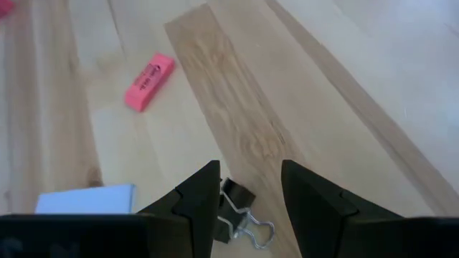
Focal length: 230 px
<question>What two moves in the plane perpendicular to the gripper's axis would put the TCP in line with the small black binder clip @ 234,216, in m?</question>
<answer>0.01 left / 0.03 down</answer>
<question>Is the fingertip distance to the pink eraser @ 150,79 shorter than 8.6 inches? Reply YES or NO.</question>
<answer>YES</answer>
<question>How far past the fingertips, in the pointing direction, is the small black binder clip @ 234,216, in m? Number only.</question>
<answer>0.01</answer>
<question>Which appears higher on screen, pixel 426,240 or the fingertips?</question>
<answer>the fingertips</answer>
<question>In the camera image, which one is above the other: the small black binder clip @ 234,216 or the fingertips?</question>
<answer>the fingertips</answer>
